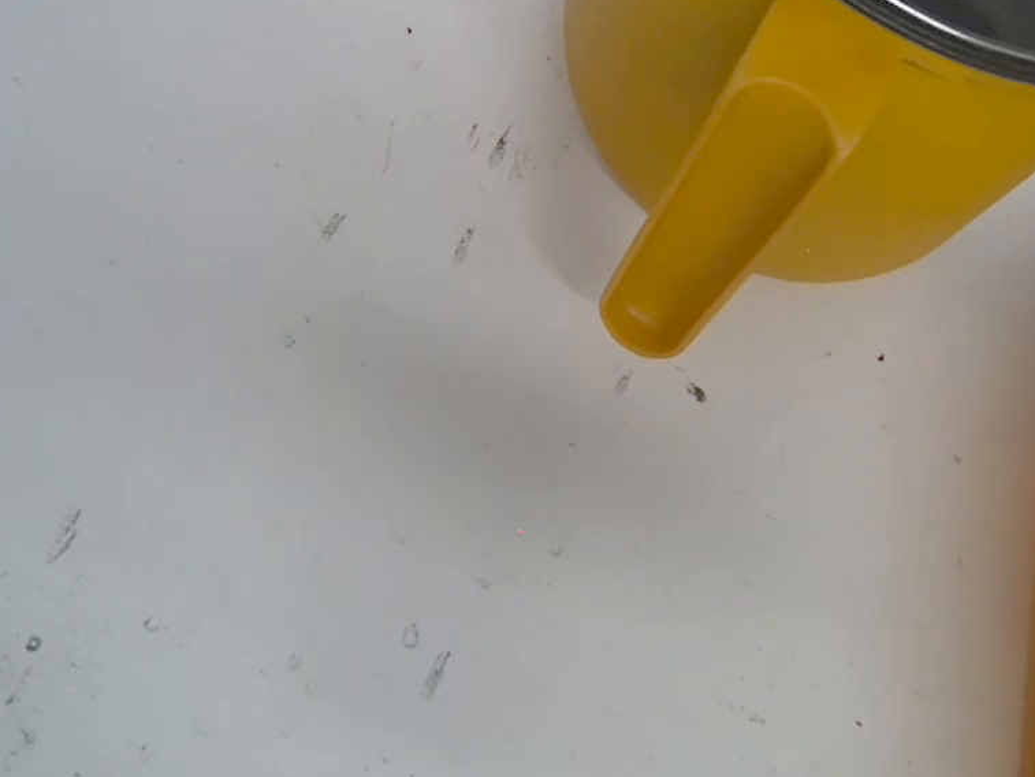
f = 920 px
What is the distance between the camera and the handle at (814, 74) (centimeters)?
Somewhere near 18.7 centimeters.
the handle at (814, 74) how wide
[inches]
1.0 inches
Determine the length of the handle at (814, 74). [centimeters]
About 9.6 centimeters, I think.
